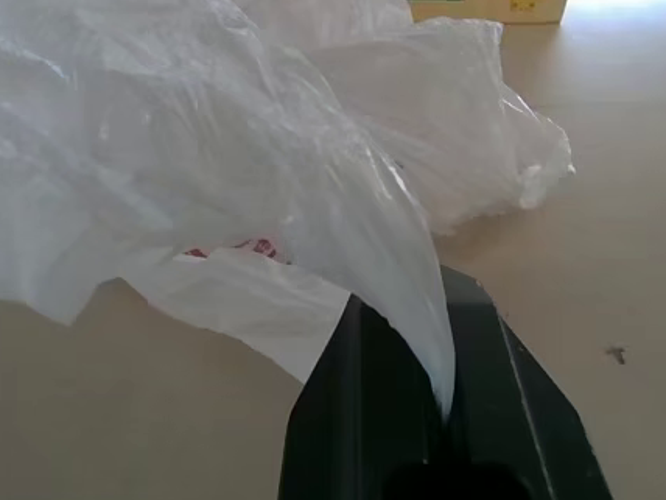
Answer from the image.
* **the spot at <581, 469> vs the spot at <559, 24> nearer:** The spot at <581, 469>
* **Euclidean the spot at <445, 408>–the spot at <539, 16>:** 581 mm
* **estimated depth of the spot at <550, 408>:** 63 mm
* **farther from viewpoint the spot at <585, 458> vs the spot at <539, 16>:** The spot at <539, 16>
